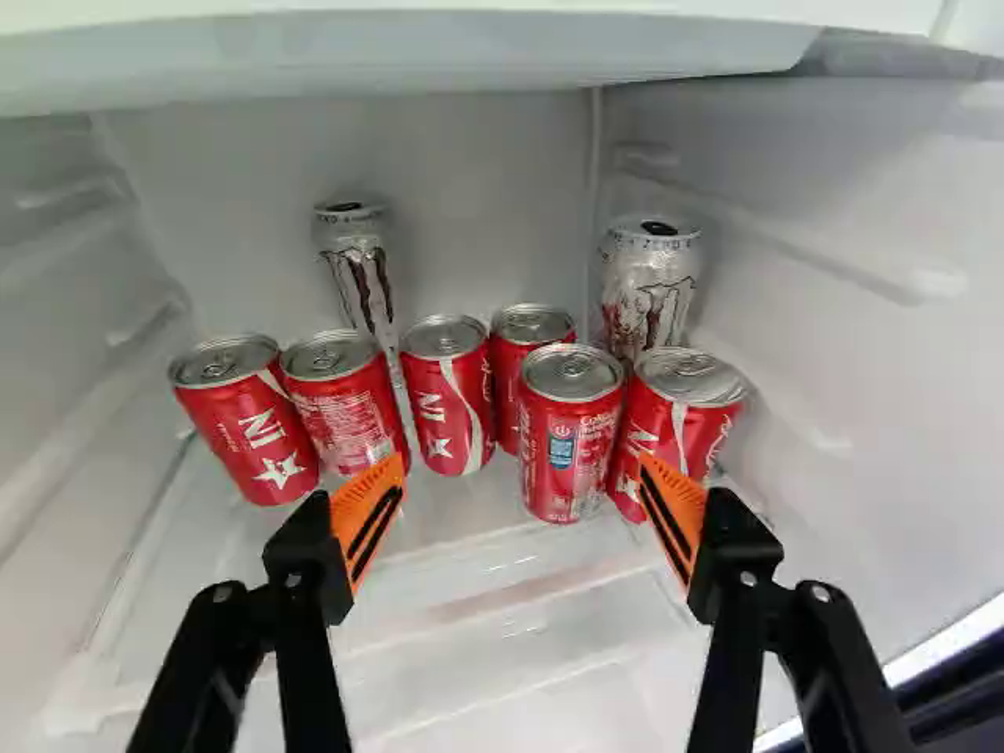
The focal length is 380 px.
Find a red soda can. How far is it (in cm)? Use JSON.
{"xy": [228, 380], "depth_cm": 19.5}
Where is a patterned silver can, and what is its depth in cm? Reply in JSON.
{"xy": [650, 254], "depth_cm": 21.6}
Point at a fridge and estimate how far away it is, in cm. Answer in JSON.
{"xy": [827, 140], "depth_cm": 16.6}
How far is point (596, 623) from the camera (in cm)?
34.7
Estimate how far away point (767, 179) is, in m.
0.197
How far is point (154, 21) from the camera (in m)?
0.061
